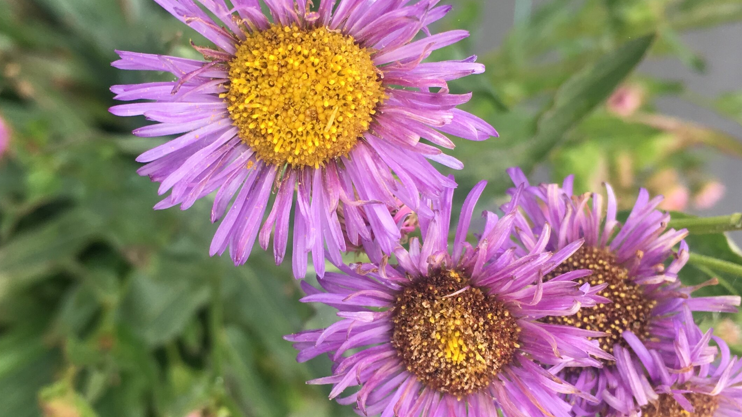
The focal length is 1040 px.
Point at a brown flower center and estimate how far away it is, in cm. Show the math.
Position in the image: (452, 333)
Edges: (404, 288), (497, 374)
Span in pixels = √((497 − 404)² + (374 − 288)²) = 127 px
Real span ≈ 1.6 cm
Depth = focal length × real span / span in pixels = 1040 × 1.6 / 127 = 13.1 cm
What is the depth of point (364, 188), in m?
0.128
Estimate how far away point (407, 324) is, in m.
0.130
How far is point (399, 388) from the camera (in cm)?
13.1
